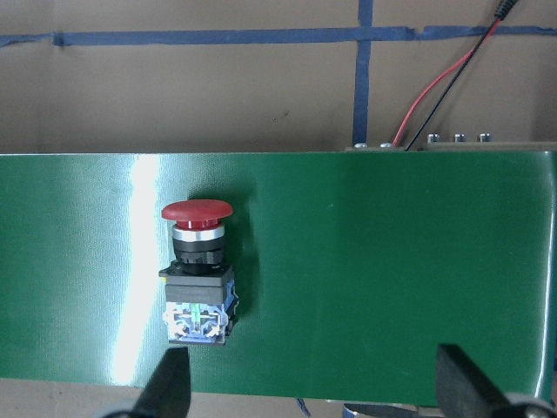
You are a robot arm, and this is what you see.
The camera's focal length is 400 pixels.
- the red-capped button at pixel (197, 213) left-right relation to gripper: left
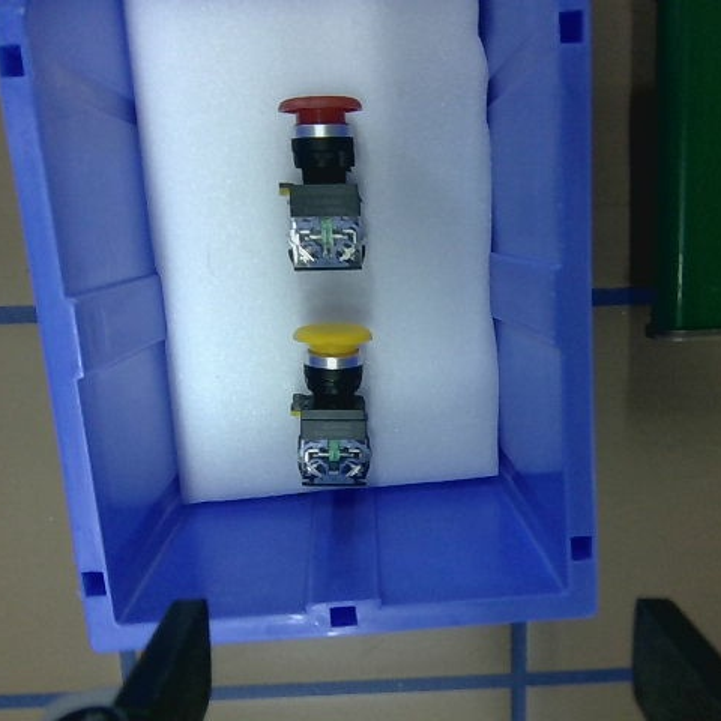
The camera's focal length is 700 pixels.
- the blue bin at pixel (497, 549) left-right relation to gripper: right
